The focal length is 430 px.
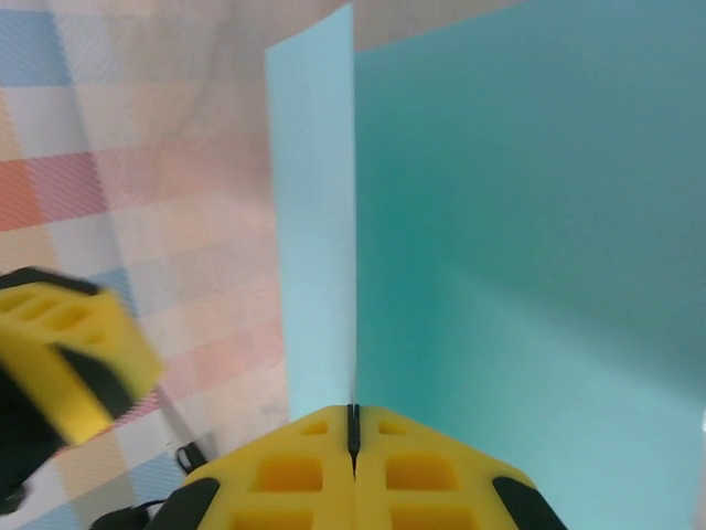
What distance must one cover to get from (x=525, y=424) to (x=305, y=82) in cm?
12.6

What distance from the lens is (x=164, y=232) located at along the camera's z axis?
370 millimetres

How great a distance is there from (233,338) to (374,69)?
0.729 feet

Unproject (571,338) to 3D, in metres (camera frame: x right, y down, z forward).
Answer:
(0.051, 0.016, 0.098)

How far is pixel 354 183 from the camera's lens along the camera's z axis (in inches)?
5.46

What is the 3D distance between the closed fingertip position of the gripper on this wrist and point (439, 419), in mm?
61

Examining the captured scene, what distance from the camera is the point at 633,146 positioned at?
77mm

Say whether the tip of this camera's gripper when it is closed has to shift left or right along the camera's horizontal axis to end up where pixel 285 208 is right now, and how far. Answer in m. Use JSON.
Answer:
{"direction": "left", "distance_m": 0.028}

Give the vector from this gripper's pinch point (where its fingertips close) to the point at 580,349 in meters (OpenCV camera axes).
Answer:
(0.051, -0.016, 0.004)

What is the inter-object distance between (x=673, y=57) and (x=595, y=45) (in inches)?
0.51

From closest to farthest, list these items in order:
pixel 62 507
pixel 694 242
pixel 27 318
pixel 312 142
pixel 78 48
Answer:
pixel 694 242, pixel 27 318, pixel 312 142, pixel 78 48, pixel 62 507

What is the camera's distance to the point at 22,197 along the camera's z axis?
0.58 meters

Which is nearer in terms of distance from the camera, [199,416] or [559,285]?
[559,285]

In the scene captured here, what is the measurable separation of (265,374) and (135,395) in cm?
15.6

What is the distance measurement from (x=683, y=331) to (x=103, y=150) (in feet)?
1.84

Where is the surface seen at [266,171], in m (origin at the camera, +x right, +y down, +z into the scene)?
(-0.036, -0.042, 0.192)

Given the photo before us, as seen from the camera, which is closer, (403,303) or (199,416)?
(403,303)

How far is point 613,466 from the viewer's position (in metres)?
0.10

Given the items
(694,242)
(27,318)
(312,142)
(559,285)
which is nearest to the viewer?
(694,242)

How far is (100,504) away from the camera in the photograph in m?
0.71

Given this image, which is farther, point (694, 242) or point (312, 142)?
point (312, 142)

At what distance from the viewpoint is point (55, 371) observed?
120 mm

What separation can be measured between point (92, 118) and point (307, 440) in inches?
21.72

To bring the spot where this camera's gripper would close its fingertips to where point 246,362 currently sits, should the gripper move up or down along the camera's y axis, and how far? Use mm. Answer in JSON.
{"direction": "down", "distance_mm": 29}

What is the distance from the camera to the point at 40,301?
129 millimetres

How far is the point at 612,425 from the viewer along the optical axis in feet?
0.31

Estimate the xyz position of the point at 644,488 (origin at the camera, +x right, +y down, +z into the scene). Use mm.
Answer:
(65, 48, 94)
